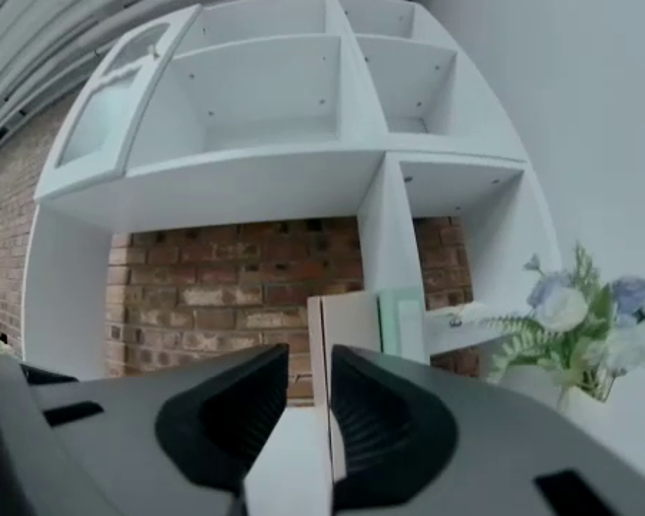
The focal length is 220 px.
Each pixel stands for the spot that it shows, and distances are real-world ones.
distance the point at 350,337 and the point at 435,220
I get 51.4 cm.
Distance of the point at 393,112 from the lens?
Its depth is about 55.0 cm.
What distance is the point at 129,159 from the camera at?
Estimated at 25.8 cm.
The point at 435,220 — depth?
That's 58.8 cm.
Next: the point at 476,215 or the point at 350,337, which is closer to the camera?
The point at 350,337, it seems.
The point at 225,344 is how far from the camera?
Depth: 50.1 cm.
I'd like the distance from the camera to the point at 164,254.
Depth: 53.4 cm.
